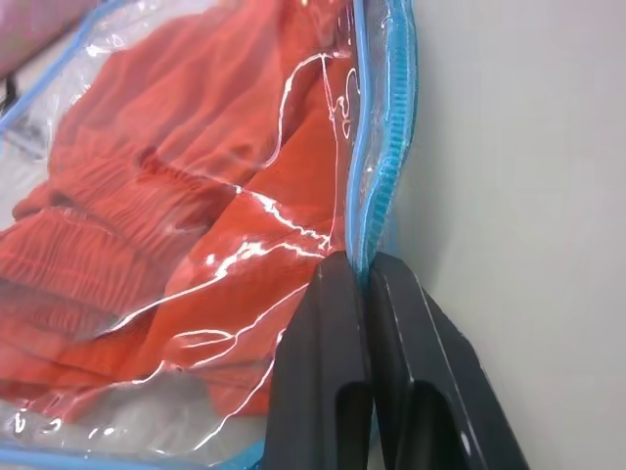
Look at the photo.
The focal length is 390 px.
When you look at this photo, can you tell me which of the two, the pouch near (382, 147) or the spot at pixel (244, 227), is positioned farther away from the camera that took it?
the spot at pixel (244, 227)
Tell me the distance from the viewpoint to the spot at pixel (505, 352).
9.2 centimetres
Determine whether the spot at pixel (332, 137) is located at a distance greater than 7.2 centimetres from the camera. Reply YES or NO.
YES
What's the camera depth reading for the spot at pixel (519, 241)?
10.4 centimetres
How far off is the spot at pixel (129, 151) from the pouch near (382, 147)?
11.7 centimetres
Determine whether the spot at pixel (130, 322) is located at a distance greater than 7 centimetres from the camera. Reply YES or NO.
YES
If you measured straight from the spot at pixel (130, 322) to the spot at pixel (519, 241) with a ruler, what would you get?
12.6 centimetres
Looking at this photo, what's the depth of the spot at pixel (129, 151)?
16.0 centimetres
